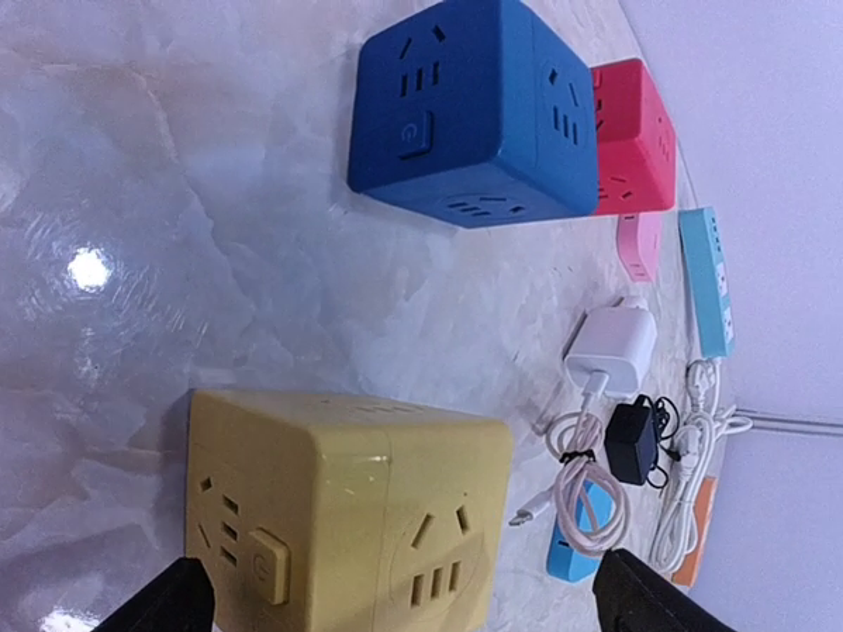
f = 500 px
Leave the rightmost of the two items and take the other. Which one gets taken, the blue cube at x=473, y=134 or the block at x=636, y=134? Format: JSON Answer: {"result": "the blue cube"}
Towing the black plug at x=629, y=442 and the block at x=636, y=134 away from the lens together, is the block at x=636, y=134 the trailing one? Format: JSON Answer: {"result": "yes"}
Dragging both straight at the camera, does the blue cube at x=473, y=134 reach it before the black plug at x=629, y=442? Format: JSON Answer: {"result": "yes"}
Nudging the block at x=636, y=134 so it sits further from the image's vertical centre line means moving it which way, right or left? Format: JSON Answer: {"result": "right"}
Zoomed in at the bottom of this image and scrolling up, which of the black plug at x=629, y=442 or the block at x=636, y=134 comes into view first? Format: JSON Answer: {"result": "the black plug"}
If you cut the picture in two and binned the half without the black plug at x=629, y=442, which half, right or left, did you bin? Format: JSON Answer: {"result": "left"}
